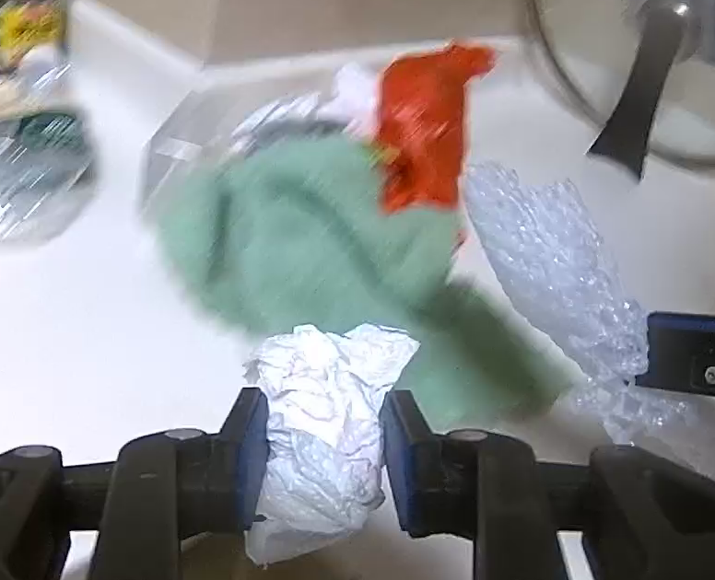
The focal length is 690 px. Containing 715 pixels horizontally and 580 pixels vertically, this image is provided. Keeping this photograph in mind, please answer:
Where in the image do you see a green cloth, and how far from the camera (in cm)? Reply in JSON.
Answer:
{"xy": [311, 236], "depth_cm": 33.7}

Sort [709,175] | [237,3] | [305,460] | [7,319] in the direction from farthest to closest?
[709,175] > [237,3] > [7,319] > [305,460]

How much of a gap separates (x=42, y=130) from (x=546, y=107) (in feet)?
1.780

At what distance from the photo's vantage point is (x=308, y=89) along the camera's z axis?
1.603 ft

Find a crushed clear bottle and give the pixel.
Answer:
(17, 190)

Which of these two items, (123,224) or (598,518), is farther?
(123,224)

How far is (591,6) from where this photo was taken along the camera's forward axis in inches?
27.21

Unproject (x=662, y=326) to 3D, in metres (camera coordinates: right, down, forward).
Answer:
(0.102, 0.013, 0.214)

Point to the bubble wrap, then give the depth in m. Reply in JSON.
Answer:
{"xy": [551, 254], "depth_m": 0.234}

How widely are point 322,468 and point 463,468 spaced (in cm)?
4.0

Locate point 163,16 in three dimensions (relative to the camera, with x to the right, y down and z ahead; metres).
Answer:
(-0.135, -0.190, 0.439)

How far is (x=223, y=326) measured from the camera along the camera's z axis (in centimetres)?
32.5

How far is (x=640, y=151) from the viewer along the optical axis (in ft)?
2.003

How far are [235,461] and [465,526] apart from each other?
0.037 meters

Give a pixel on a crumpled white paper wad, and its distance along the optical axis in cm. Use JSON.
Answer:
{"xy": [321, 420], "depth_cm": 14.1}

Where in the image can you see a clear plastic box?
[192,144]

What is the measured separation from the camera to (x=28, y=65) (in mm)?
460

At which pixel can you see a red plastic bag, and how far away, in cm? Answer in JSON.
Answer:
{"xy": [427, 134], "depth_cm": 42.1}

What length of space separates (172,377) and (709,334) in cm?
21.5

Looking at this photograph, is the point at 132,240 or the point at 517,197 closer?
the point at 517,197

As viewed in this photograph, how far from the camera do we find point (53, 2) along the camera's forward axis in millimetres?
464

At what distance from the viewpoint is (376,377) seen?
149 mm

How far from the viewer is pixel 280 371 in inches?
5.81
